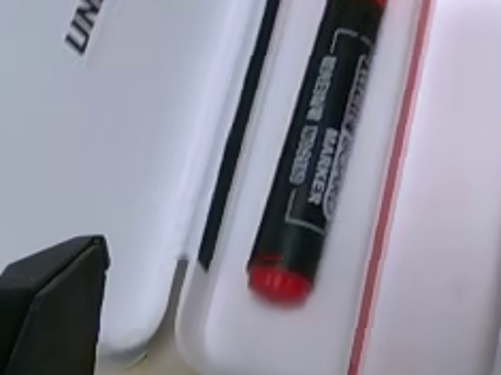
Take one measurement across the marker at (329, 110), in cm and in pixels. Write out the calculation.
Real size ≈ 1.7 cm
Opposite edges: (296, 100), (356, 118)
Apparent size = √((356 − 296)² + (118 − 100)²) = 63 px
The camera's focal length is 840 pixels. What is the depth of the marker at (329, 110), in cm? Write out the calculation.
Depth = focal length × real size ÷ apparent size = 840 × 1.7 ÷ 63 = 22.7 cm
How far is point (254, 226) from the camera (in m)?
0.235
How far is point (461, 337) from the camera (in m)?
0.211
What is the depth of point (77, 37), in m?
0.217
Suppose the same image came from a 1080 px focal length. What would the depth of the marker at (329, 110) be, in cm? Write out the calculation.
Depth = focal length × real size ÷ apparent size = 1080 × 1.7 ÷ 63 = 29.1 cm
